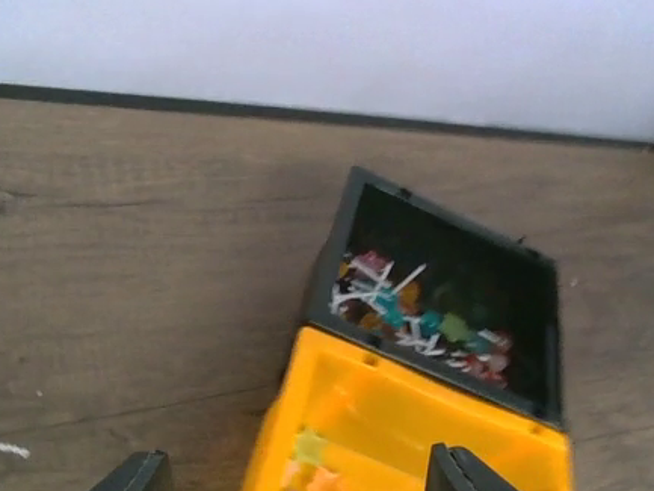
* **farther item, the spot at <476, 169> vs the spot at <648, 94>:** the spot at <648, 94>
* **the spot at <414, 224> distance from viewpoint:** 0.364 m
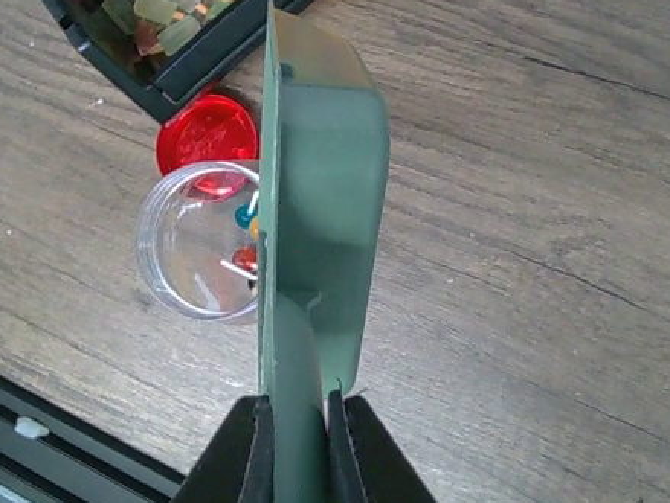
* **the spot at <148, 386> distance from viewpoint:** 0.369 m
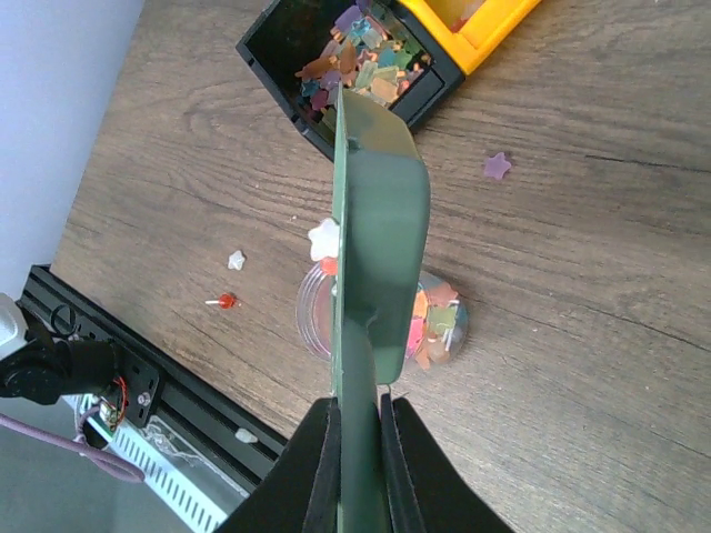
* **the spot at <50, 194> distance from viewpoint:** 0.696 m
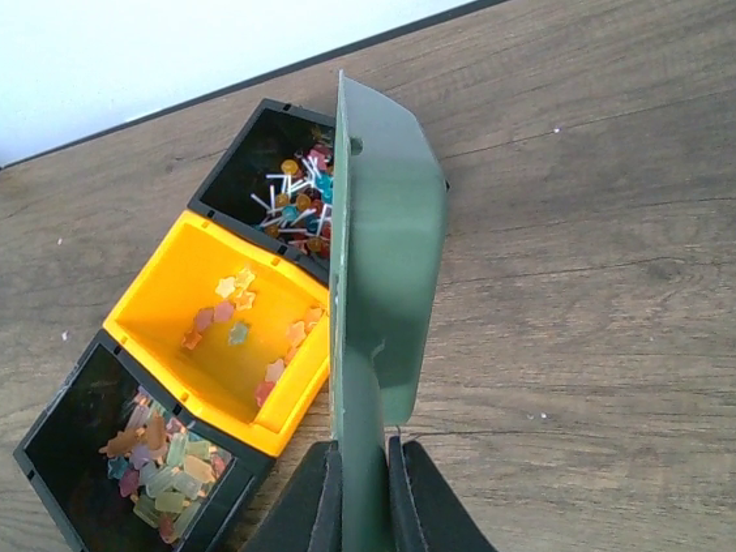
* **the spot at <542, 199> distance from viewpoint:** 0.390 m
